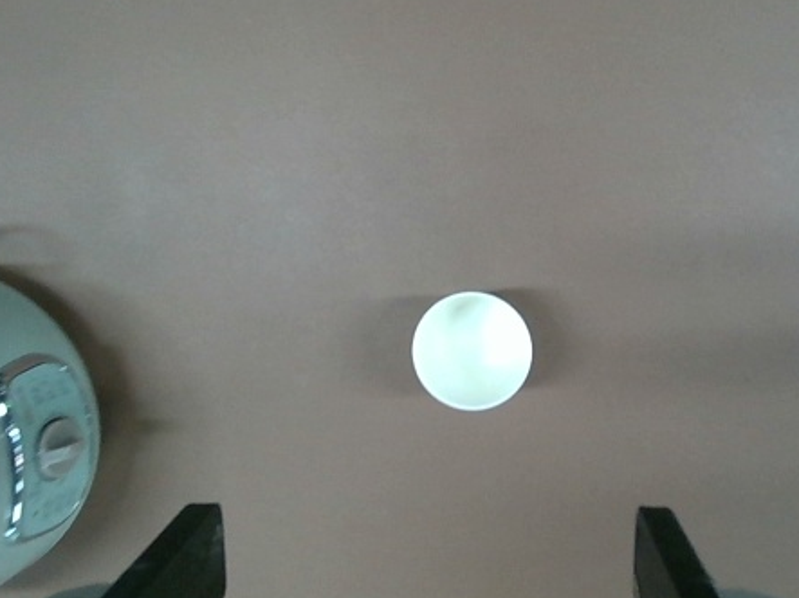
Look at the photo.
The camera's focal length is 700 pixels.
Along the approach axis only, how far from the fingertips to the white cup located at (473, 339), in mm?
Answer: 322 mm in the pointing direction.
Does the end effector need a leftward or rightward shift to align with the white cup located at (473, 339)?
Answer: Right.
